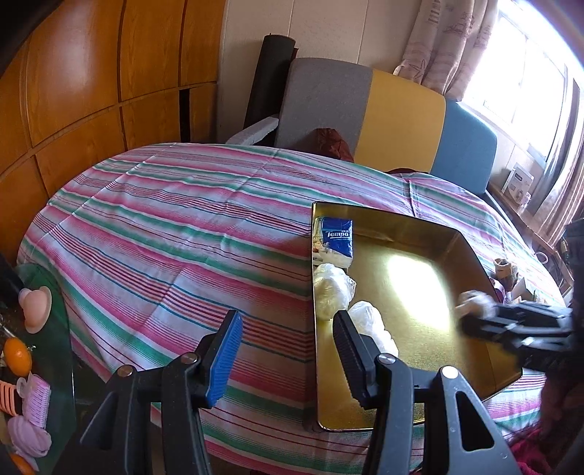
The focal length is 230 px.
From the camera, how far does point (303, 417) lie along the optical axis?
158 mm

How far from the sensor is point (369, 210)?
0.307 meters

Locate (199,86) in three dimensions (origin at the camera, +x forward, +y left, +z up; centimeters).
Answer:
(88.3, 46.9, 90.0)

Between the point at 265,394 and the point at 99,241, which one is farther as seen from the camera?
the point at 99,241

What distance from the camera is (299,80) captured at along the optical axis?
2.607 feet

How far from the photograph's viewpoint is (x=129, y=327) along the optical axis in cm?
18.8

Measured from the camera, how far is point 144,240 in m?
0.281

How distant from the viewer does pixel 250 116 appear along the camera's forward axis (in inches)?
38.92

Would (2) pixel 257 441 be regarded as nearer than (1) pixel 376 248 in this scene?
Yes

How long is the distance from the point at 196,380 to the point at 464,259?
39.5 centimetres

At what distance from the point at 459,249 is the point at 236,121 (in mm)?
1339

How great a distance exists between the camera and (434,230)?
0.315 m

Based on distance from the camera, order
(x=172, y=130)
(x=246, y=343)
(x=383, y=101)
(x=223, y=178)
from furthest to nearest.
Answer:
(x=172, y=130) > (x=383, y=101) > (x=223, y=178) > (x=246, y=343)

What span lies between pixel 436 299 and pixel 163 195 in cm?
48.9

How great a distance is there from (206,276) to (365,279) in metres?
0.198

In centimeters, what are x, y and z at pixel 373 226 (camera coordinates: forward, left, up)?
(32.5, -13.3, 4.4)

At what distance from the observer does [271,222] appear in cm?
33.9

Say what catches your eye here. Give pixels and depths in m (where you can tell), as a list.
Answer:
- striped tablecloth [183,234]: 0.301 m
- blue Tempo tissue pack [338,238]: 0.277 m
- chair [365,110]: 0.793 m
- glass side table [37,349]
- gold tray [420,329]: 0.228 m
